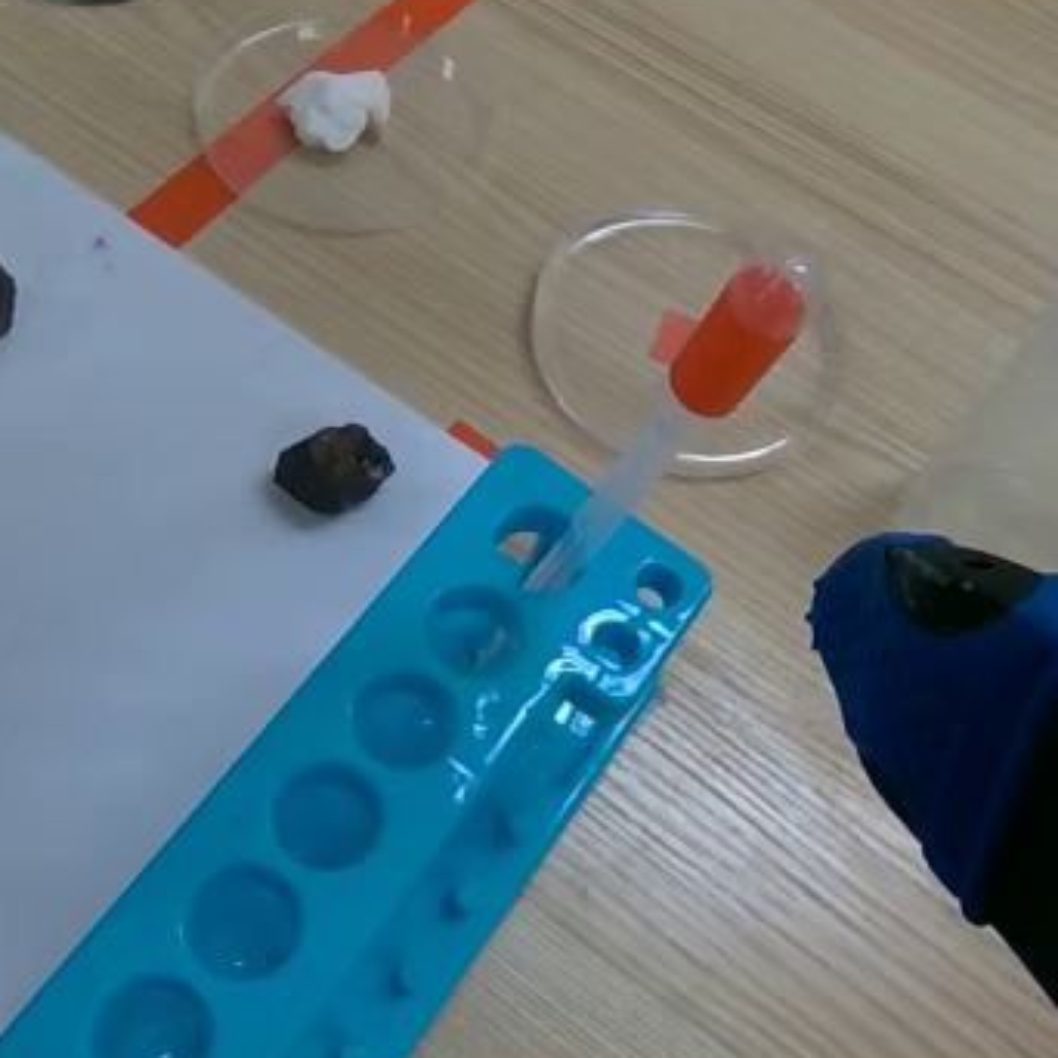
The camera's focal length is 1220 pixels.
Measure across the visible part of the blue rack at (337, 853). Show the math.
True size ≈ 5.5 cm
Endpoints: (226, 774), (475, 951)
Size in pixels = √((475 − 226)² + (951 − 774)²) = 305 px
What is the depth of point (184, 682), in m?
0.29
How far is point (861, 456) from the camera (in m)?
0.35
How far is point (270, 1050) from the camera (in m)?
0.19
